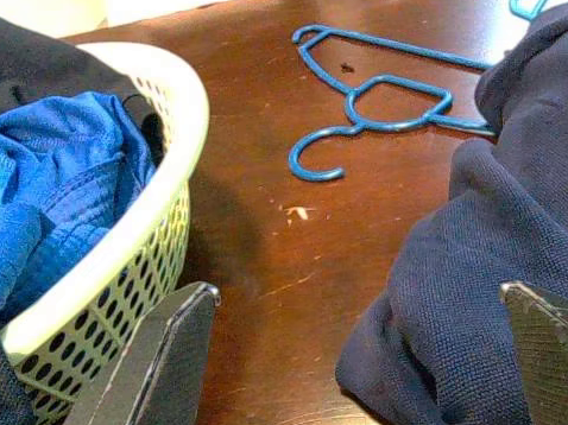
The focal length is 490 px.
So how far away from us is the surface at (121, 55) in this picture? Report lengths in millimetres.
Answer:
343mm
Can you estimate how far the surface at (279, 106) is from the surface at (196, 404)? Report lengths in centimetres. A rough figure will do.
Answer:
36cm
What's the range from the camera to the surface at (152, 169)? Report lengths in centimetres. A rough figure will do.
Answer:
30cm
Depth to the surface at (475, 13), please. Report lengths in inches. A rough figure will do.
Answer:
18in
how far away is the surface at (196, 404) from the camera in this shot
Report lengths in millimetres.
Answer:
93mm
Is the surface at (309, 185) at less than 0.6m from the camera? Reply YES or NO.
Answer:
YES
